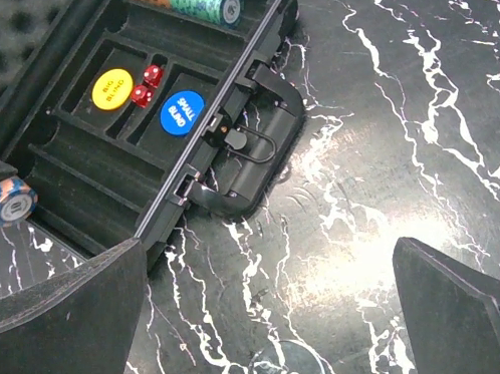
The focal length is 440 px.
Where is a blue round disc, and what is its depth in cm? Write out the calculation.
Location: (183, 107)
Edge pixels: (168, 132), (191, 92)
Span in the image = √((191 − 168)² + (132 − 92)²) = 46 px
Real span ≈ 4.8 cm
Distance from the camera = focal length × real span ÷ span in the image = 440 × 4.8 ÷ 46 = 45.9 cm
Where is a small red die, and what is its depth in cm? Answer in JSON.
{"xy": [153, 72], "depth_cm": 44.6}
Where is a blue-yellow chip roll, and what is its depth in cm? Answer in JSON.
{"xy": [5, 200], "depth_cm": 35.9}
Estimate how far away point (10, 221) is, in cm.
37.5
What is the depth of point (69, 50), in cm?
46.9
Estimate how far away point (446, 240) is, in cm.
34.6
